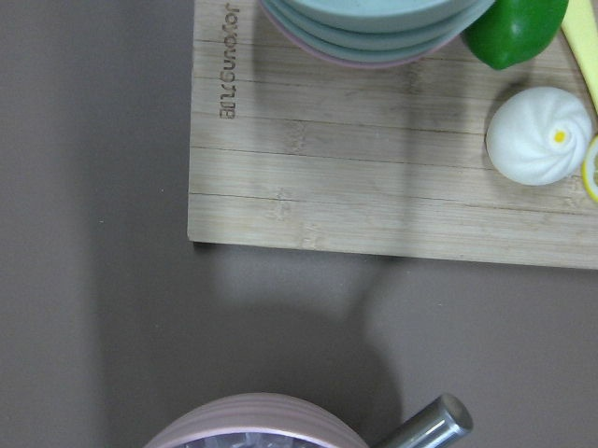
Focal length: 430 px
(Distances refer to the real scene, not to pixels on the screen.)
The direct distance between the spot at (277, 99) and the spot at (96, 392) works out to 10.2 inches.
The vector from the spot at (344, 265) to the spot at (132, 403) has a length of 7.7 inches.
The spot at (132, 403) appears at a camera distance of 13.1 inches.
Relative to the camera, the spot at (274, 186) sits at a depth of 11.5 inches.
In this image, the depth of the spot at (184, 46) is roughly 11.4 inches.
From the lens, the spot at (96, 392) is about 13.1 inches away.
From the viewpoint of this photo, the spot at (344, 265) is 12.4 inches away.
